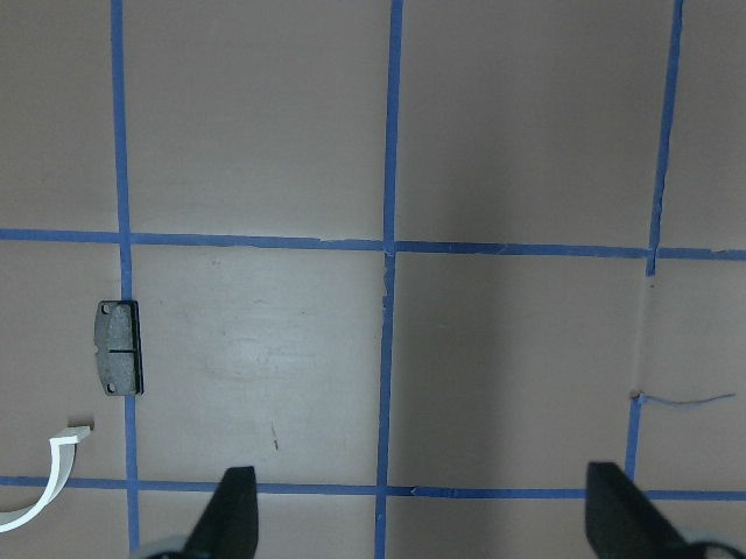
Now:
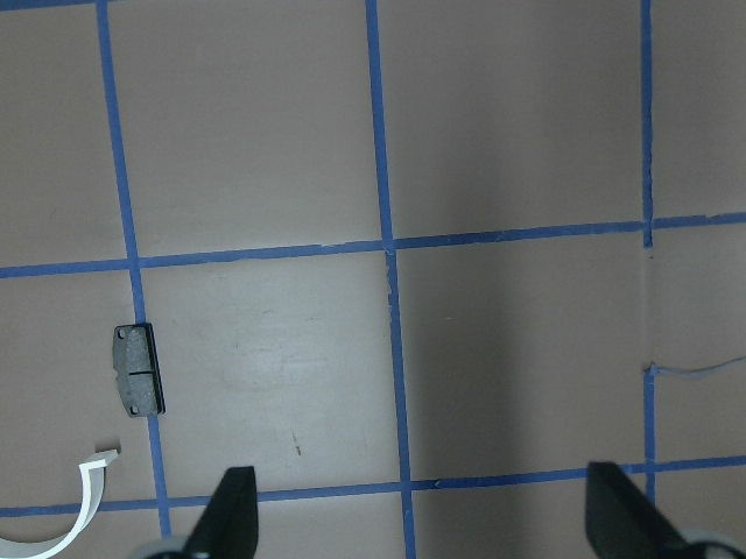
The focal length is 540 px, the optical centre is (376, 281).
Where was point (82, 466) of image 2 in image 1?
[52, 440]
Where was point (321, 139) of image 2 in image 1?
[331, 130]
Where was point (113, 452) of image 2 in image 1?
[86, 429]
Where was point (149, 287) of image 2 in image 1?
[139, 264]
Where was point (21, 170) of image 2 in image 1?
[16, 129]
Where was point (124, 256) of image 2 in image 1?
[115, 230]
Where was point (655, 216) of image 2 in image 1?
[661, 245]
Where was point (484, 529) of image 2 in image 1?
[455, 540]
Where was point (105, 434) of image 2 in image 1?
[79, 410]
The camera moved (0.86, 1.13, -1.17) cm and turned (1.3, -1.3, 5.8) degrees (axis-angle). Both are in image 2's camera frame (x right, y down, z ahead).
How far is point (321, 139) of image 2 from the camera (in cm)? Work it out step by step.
Same point in image 1: (331, 130)
Lens distortion: small
Corrected for the turn = (331, 130) rotated by (-1.3, 1.3, -5.8) degrees = (329, 148)
Shift in y = 148 − 139 = 9 px, too small to triangulate
Estimated depth ≈ 49.1 cm
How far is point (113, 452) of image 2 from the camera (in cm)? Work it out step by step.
Same point in image 1: (86, 429)
Lens distortion: small
Corrected for the turn = (86, 429) rotated by (-1.3, 1.3, -5.8) degrees = (116, 468)
Shift in y = 468 − 452 = 16 px
Pixels from centre = 468 − 281 = 187 px
Depth = (focal length × move down − pixels from centre × move ahead) / shift = (540 × 1.13 − 187 × (-1.17)) / 16 = (610.2 − (-218.79)) / 16 = 828.99 / 16 = 51.8 cm
